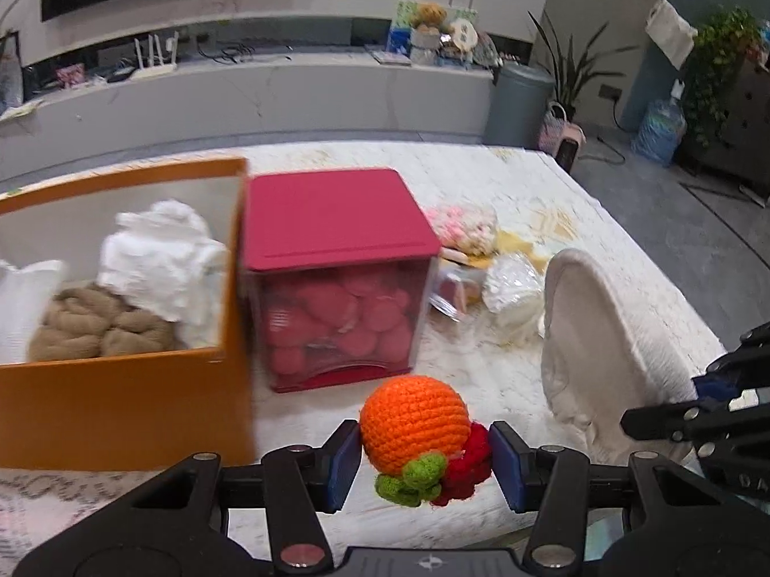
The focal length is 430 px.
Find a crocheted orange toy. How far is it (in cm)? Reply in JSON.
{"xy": [420, 438], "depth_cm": 13.7}
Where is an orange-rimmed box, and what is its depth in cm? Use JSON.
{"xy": [137, 413], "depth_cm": 19.1}
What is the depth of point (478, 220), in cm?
40.7
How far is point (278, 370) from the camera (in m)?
0.287
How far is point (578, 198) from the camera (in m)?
0.616
